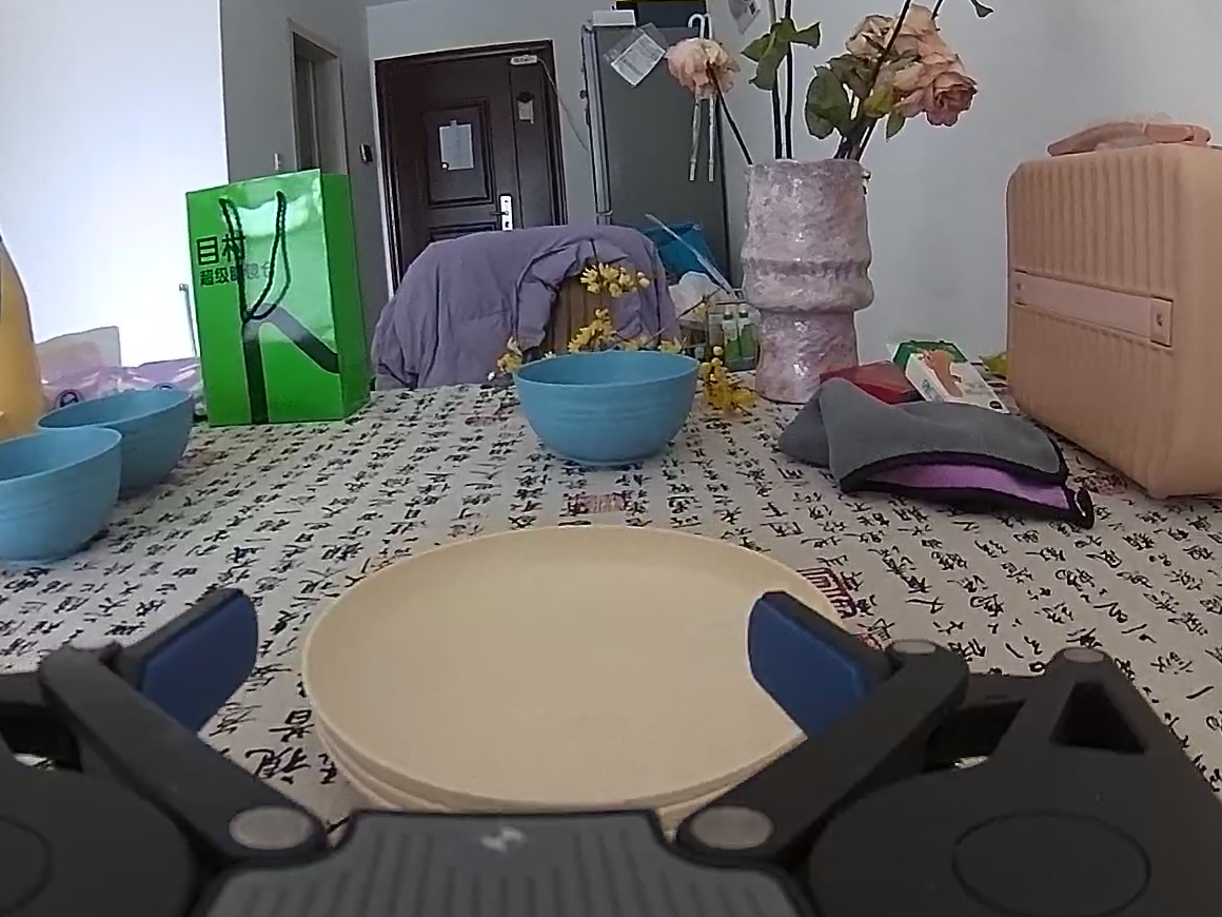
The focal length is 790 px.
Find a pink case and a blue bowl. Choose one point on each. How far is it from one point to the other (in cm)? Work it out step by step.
Pink case: at (1162, 273), depth ≈ 35.4 cm
Blue bowl: at (594, 406), depth ≈ 55.6 cm
Difference across the image ≈ 35.5 cm
Depth difference = 55.6 - 35.4 = 20.2 cm
Total distance = √(difference across the image² + depth difference²) = √(35.5² + 20.2²) = 40.8 cm
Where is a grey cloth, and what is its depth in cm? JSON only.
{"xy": [846, 430], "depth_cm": 49.8}
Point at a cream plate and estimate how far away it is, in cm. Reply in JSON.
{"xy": [541, 667], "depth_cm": 30.9}
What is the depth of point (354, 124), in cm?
452.0
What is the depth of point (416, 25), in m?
4.682
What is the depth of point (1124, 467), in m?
0.419
